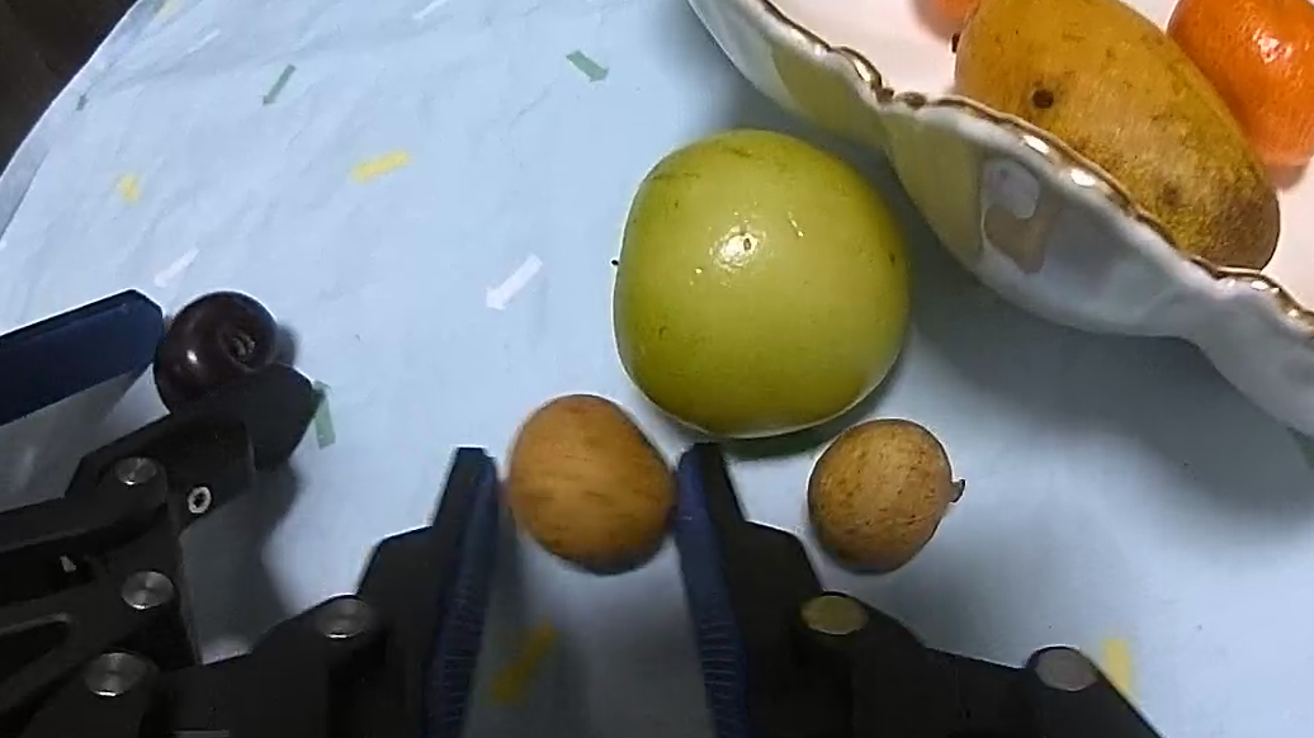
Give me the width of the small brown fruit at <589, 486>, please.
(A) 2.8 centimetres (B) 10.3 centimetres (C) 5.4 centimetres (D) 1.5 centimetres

A

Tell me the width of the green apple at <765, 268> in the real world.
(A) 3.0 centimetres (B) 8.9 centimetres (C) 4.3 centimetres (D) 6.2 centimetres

C

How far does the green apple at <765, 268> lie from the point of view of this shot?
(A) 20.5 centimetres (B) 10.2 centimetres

B

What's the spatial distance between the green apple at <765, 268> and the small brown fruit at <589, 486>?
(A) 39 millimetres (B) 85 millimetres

A

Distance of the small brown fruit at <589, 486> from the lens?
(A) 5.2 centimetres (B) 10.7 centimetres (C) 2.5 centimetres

B

